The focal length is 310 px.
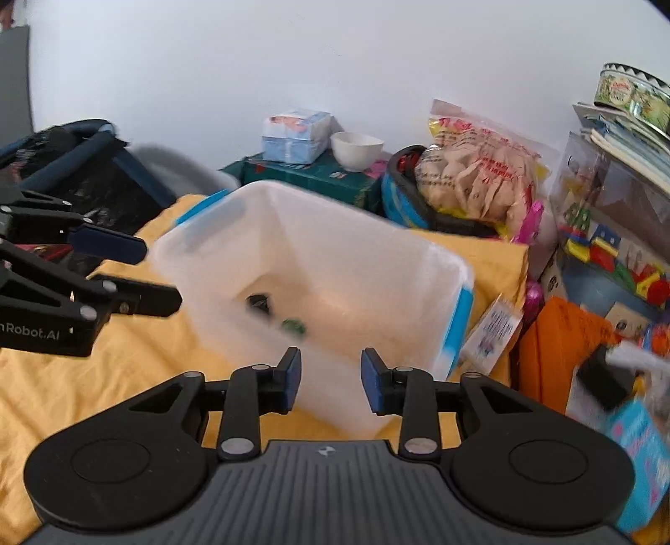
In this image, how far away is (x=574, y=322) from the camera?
1.056 feet

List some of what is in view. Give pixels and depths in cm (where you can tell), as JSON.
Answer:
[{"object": "translucent white plastic bin", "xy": [318, 268], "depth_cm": 39.7}, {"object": "dark green carton", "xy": [310, 178], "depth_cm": 54.8}, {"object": "yellow cloth", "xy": [76, 386], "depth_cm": 25.8}, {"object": "green toy car", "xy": [293, 325]}, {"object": "pale blue tissue pack", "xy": [295, 136], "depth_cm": 54.3}, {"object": "small white bowl", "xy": [356, 149], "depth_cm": 53.6}]

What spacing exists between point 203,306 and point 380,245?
0.633 ft

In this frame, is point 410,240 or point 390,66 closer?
point 410,240

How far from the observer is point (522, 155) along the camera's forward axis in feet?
1.503

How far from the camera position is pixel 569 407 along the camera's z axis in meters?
0.224

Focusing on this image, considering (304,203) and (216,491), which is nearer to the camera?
(216,491)

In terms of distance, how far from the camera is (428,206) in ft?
1.591

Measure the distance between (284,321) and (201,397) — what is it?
1.012 feet

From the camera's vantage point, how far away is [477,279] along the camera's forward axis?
0.413 meters

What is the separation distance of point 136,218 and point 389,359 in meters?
0.841

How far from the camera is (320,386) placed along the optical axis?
249 millimetres

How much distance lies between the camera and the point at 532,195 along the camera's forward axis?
1.378 feet

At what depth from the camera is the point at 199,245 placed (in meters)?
0.307

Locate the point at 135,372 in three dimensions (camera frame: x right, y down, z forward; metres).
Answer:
(-0.228, 0.102, 0.294)

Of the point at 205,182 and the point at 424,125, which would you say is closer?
the point at 424,125

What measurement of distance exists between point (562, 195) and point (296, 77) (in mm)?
622

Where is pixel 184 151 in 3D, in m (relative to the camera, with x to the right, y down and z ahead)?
(-0.492, -0.432, 0.878)
